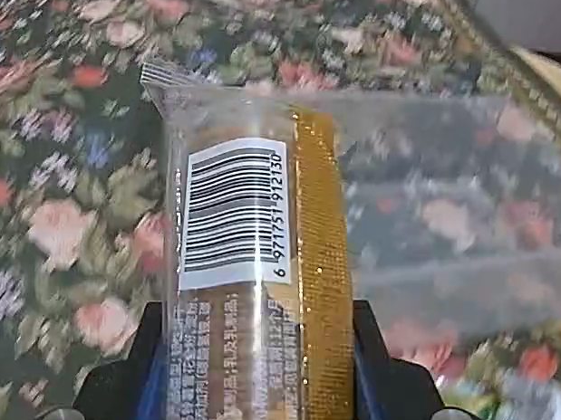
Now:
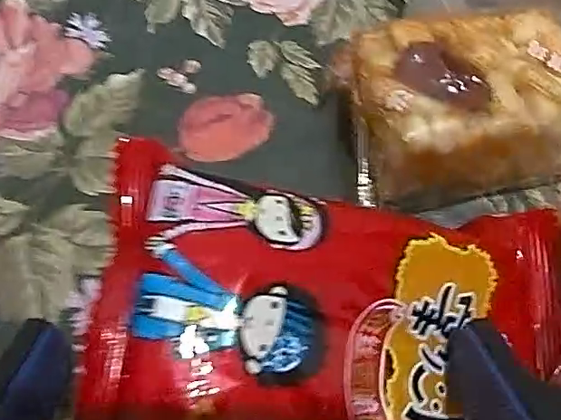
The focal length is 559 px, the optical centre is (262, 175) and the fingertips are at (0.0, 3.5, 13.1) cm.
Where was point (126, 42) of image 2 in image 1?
[1, 363]
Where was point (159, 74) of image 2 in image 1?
[20, 390]
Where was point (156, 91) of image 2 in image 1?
[17, 402]
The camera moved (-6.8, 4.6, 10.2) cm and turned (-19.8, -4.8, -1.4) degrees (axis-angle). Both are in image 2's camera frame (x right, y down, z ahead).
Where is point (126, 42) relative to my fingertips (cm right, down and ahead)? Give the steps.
In image 1: (1, 363)
Lens distortion: too large to triangulate
Depth ~ 17.9 cm
Right of the camera ~ -4.6 cm
Down from the camera ~ -4.5 cm
Offset = (right, down, depth) - fingertips = (-4.6, -4.5, 17.9) - (0.0, 3.5, 13.1) = (-4.6, -8.0, 4.8) cm
Is that point where the fingertips would close? no
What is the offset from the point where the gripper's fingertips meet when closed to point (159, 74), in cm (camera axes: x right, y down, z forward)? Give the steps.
In image 1: (20, 390)
Lens distortion: too large to triangulate
Depth ~ 17.3 cm
Right of the camera = (x - centre x) * depth / focal length = (159 - 262) * 17.3 / 559 = -3.2 cm
Down from the camera = (y - centre y) * depth / focal length = (74 - 175) * 17.3 / 559 = -3.1 cm
Offset = (right, down, depth) - fingertips = (-3.2, -3.1, 17.3) - (0.0, 3.5, 13.1) = (-3.2, -6.6, 4.2) cm
Is that point where the fingertips would close? no
